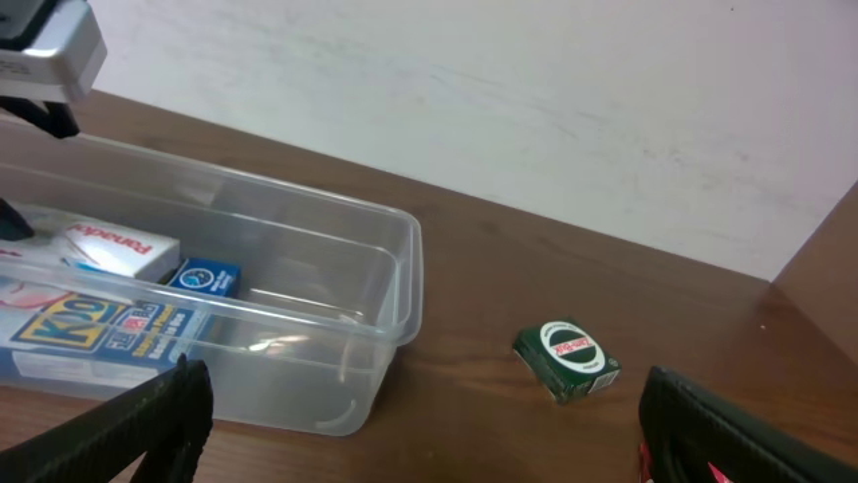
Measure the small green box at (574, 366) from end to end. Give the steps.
Actual size ≈ 6.2 cm
Opposite edges: (542, 326), (594, 390)
Apparent size = √((594 − 542)² + (390 − 326)²) = 82 px
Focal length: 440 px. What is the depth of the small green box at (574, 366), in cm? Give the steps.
Depth = focal length × actual size ÷ apparent size = 440 × 6.2 ÷ 82 = 33.3 cm
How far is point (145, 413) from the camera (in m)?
0.075
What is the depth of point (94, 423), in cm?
6.7
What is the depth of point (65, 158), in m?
0.299
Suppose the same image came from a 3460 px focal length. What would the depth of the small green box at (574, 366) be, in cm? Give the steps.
Depth = focal length × actual size ÷ apparent size = 3460 × 6.2 ÷ 82 = 261.6 cm
